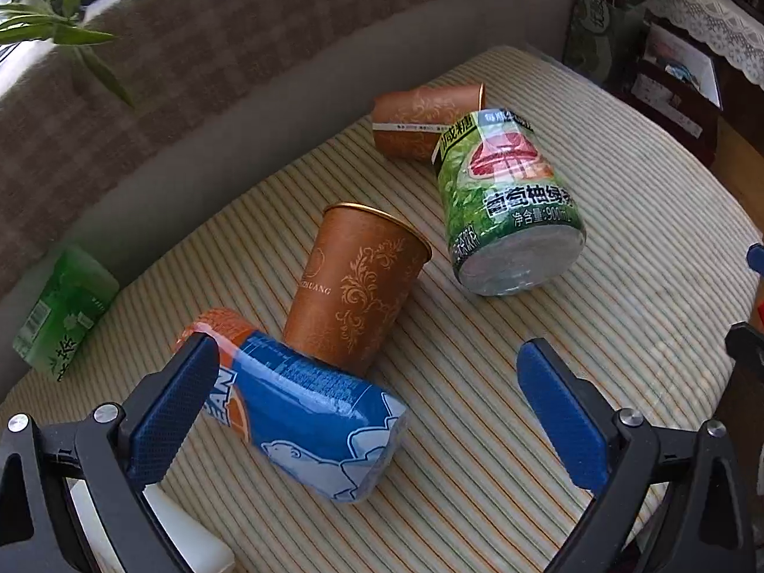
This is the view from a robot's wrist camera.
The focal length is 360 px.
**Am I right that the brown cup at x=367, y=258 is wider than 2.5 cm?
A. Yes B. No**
A

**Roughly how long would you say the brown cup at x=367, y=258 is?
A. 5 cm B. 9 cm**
B

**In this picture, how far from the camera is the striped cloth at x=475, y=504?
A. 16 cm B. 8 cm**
A

